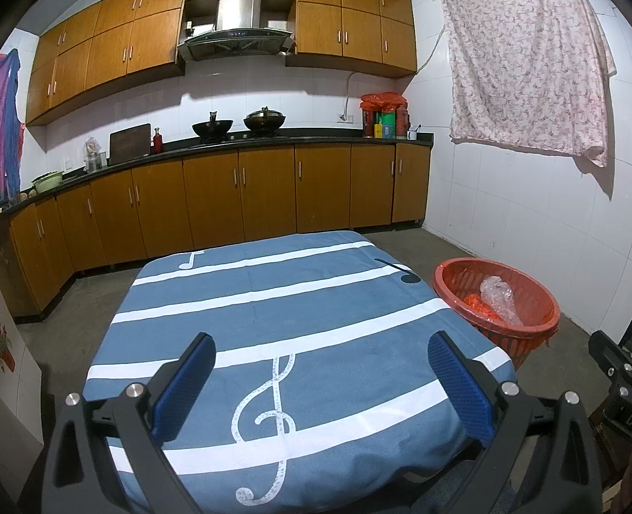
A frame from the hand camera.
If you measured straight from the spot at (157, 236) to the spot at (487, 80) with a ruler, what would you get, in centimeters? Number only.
254.0

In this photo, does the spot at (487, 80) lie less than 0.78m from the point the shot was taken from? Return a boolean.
False

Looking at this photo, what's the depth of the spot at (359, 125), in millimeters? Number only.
2256

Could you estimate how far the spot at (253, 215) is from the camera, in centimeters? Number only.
176.1

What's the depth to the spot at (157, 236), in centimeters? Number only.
158.4

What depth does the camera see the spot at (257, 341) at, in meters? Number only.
0.320

